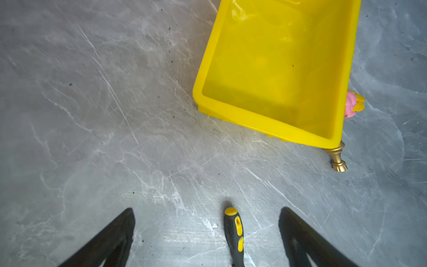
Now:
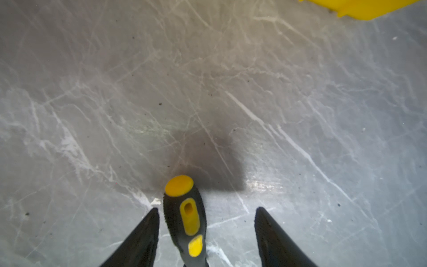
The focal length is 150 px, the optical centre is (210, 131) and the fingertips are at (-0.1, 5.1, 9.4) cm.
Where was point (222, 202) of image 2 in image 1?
[247, 223]
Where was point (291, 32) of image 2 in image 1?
[267, 145]
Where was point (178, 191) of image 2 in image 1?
[232, 213]
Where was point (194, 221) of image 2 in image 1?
[240, 228]
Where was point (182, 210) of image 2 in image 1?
[235, 222]
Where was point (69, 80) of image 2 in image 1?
[181, 166]
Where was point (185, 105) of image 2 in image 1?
[229, 174]
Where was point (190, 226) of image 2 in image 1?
[239, 230]
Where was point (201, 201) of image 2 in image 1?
[241, 220]
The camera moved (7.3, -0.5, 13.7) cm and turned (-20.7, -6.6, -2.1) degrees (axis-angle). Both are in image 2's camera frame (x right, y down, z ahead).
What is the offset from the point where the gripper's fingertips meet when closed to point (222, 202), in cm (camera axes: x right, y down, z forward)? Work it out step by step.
In image 1: (247, 223)
Lens distortion: small, but non-square pixels can throw off triangulation
Depth by eye ~ 11.6 cm
Right of the camera ~ 0.9 cm
Down from the camera ~ 5.1 cm
From the fingertips = (right, down, depth) - fingertips = (0.9, 5.1, 11.6) - (-0.1, 5.1, 9.4) = (1.0, 0.0, 2.2) cm
Between the fingers? no
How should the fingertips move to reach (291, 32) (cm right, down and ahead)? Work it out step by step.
In image 1: (267, 145)
Lens distortion: small, but non-square pixels can throw off triangulation
Depth by eye ~ 8.9 cm
Right of the camera ~ 4.9 cm
Down from the camera ~ -5.5 cm
From the fingertips = (right, down, depth) - fingertips = (4.9, -5.5, 8.9) - (-0.1, 5.1, 9.4) = (5.0, -10.6, -0.5) cm
Between the fingers? no
